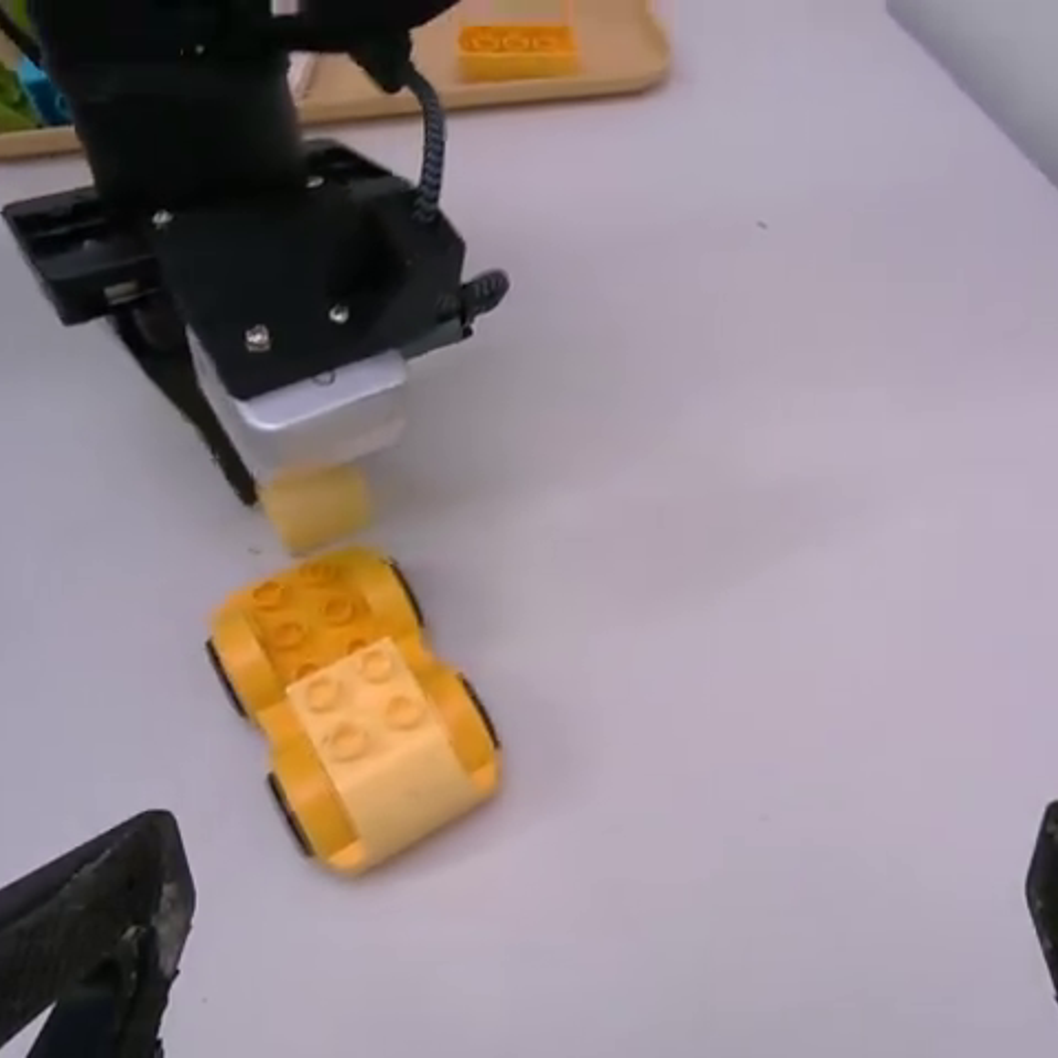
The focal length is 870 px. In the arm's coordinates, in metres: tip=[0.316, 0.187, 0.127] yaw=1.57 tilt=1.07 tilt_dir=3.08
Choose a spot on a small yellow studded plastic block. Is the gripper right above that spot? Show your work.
Small yellow studded plastic block: at (380, 739)
Going straight down, the gripper lands at: (551, 1025)
Error right in the picture ≈ -0.049 m
Error up in the picture ≈ 0.062 m
Picture right, in the arm's axes = (cos(yaw), sin(yaw)) = (cos(1.57), sin(1.57)) = (0.001, 1.000)
Picture up, in the arm's axes = (-sin(yaw), cos(yaw)) = (-1.000, 0.001)
Move = error right × picture right + error up × picture up = -0.049 × (0.001, 1.000) + 0.062 × (-1.000, 0.001) = (-0.062, -0.049) m
Target = tip + move = (0.316, 0.187) + (-0.062, -0.049) = (0.254, 0.138) m
Length of the move = √((-0.062)² + (-0.049)²) = 0.079 m
Lined up (within 0.02 m)? 0.079 ≥ 0.02, so no
